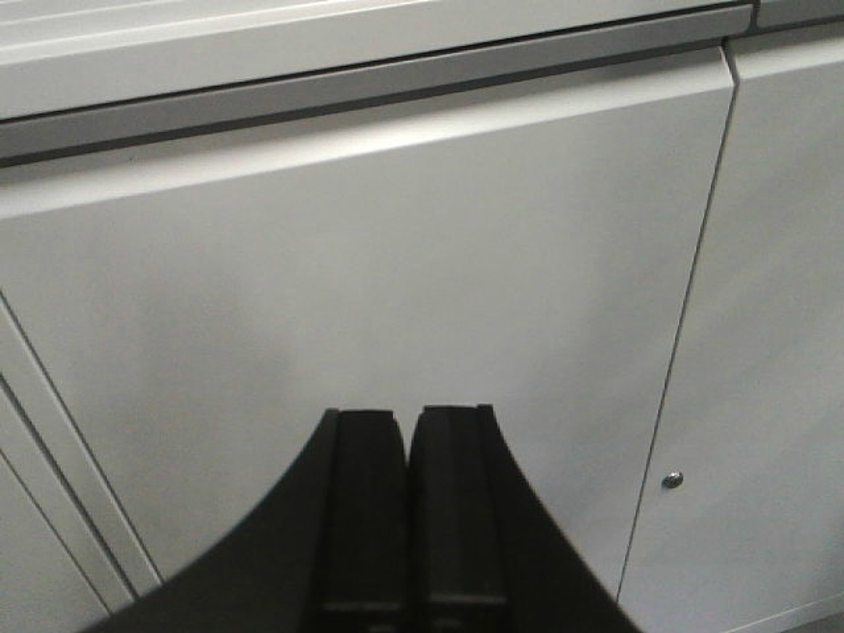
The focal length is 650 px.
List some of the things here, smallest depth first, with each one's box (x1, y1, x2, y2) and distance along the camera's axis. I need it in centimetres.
1. white cabinet: [0, 49, 732, 588]; 38.0 cm
2. white cabinet: [621, 25, 844, 633]; 70.0 cm

